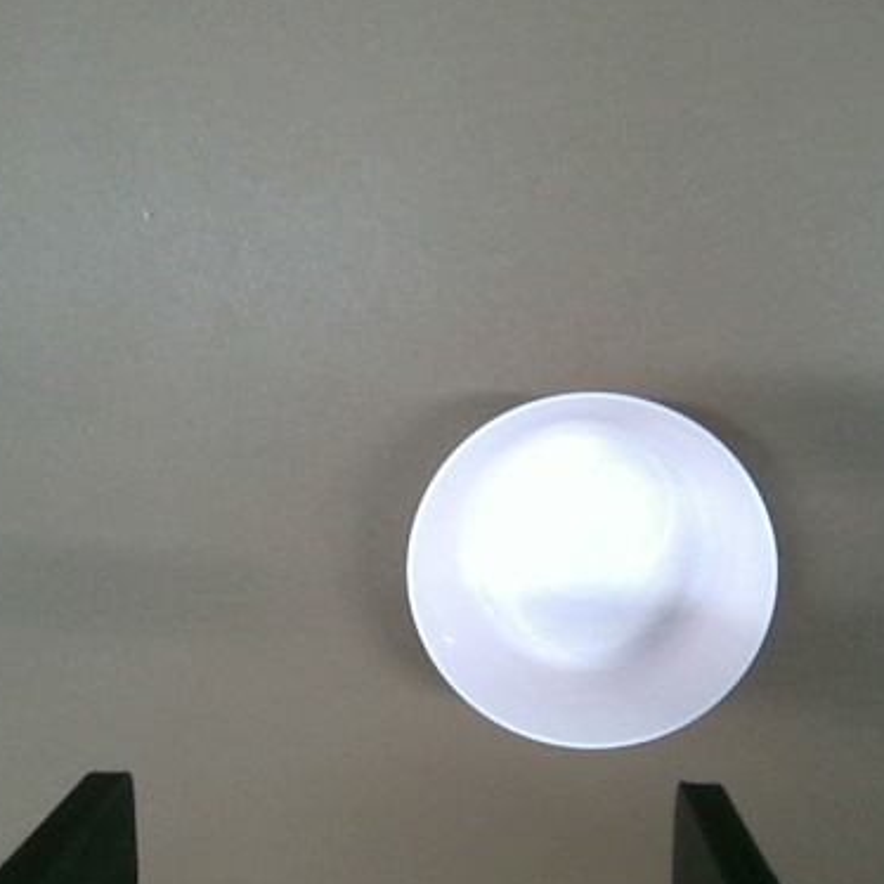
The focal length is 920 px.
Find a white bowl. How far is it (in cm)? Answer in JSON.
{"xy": [594, 547], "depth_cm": 33.9}
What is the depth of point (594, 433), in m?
0.33
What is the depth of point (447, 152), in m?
0.32
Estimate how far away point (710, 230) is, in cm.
32.0
